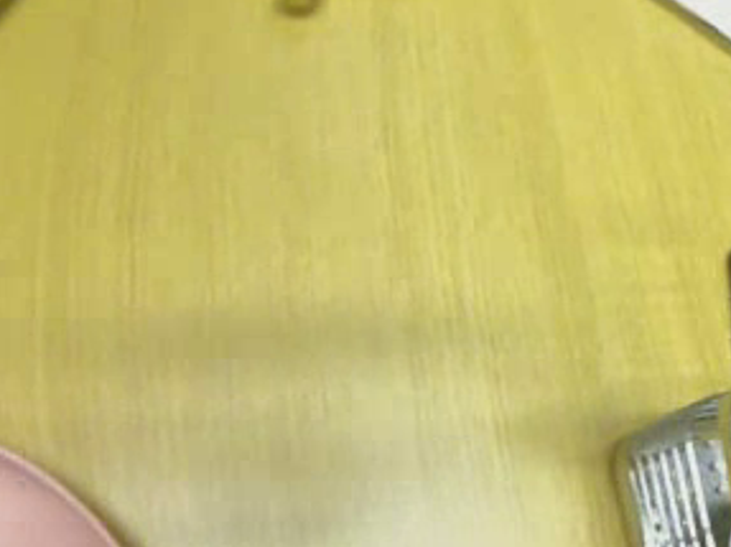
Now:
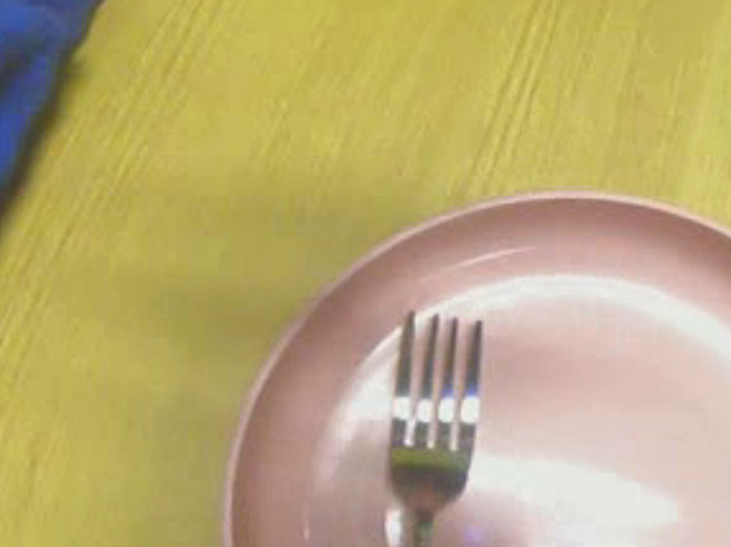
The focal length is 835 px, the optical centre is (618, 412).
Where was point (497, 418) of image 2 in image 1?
out of view
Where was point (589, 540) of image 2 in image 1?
out of view
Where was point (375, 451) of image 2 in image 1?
out of view
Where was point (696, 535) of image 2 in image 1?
out of view
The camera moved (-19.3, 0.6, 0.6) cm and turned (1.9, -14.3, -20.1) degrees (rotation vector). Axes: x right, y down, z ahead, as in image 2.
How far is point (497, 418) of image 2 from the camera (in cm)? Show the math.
Match in image 1: out of view, so can't triangulate
Depth by eye ~ 24.5 cm
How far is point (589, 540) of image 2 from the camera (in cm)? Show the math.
Match in image 1: out of view, so can't triangulate
Depth by eye ~ 24.6 cm
